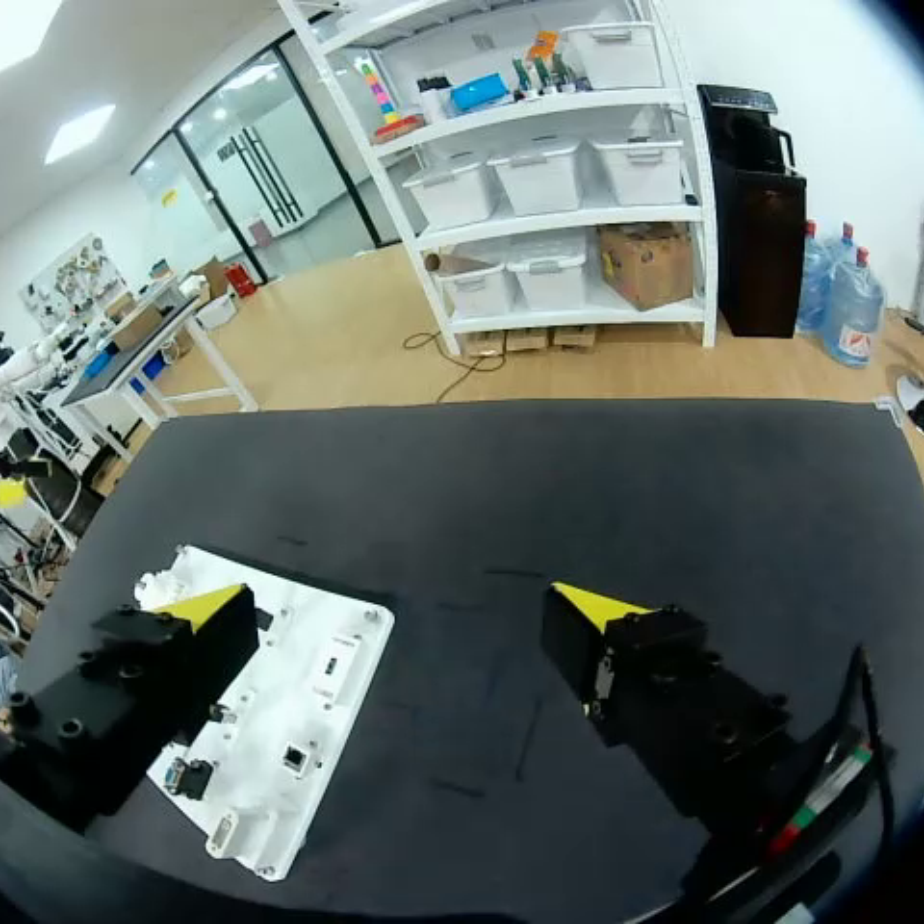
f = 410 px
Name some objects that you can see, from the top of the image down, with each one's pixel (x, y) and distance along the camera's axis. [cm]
- white plastic storage bin: [641, 172]; 88.4 cm
- white plastic storage bin: [539, 176]; 104.7 cm
- white plastic storage bin: [457, 189]; 122.8 cm
- white metal shelf: [597, 208]; 105.4 cm
- brown cardboard box: [649, 264]; 112.9 cm
- white plastic storage bin: [549, 272]; 132.4 cm
- brown cardboard box: [214, 272]; 321.5 cm
- white plastic storage bin: [486, 291]; 148.4 cm
- white metal shelf: [603, 307]; 135.1 cm
- brown cardboard box: [149, 320]; 152.0 cm
- brown cardboard box: [564, 335]; 147.5 cm
- white plastic panel: [287, 722]; 24.6 cm

